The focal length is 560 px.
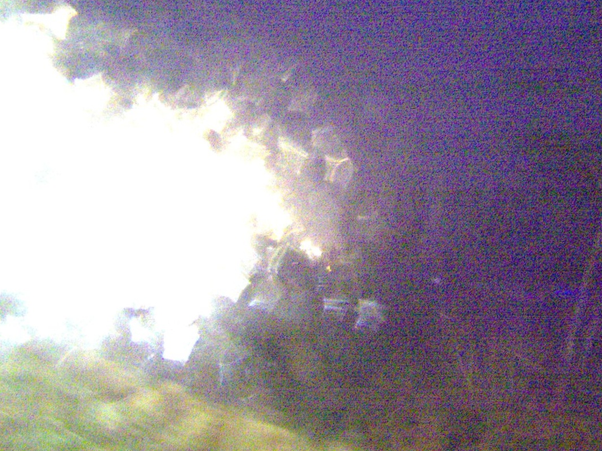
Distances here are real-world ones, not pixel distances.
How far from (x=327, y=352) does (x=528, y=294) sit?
1438cm

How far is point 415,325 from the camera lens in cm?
3029

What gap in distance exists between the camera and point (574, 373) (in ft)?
75.5

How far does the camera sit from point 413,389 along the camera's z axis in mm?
26419

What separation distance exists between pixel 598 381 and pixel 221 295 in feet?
61.3

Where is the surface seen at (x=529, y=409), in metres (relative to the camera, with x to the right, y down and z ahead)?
(9.08, 7.02, 21.20)

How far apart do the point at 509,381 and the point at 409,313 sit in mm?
8403

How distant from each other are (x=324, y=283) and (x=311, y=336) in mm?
2804

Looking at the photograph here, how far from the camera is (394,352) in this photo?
2948 cm

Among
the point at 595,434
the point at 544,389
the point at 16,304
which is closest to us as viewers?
the point at 16,304

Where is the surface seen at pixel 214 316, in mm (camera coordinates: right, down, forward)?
(-3995, 4094, 26395)

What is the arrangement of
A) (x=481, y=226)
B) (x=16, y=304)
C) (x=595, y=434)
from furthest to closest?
1. (x=481, y=226)
2. (x=595, y=434)
3. (x=16, y=304)

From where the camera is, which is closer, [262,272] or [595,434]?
[595,434]

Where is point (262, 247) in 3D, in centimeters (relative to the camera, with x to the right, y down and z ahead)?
(-189, 110, 2875)

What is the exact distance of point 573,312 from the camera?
2236 cm

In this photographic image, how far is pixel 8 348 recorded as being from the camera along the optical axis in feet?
24.0

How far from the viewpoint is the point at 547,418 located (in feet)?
65.4

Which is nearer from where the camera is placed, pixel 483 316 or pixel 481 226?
pixel 483 316

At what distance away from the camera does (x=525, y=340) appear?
827 inches

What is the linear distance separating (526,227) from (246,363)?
24399mm

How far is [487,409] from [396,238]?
52794 mm

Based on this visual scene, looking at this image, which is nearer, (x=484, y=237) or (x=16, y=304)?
(x=16, y=304)

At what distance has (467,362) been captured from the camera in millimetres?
23335
